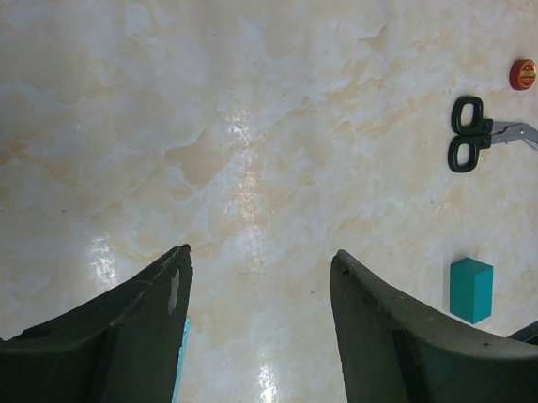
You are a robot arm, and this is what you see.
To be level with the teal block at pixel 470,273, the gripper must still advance 0.101 metres.
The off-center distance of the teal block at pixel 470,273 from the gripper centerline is 0.184 metres to the right.
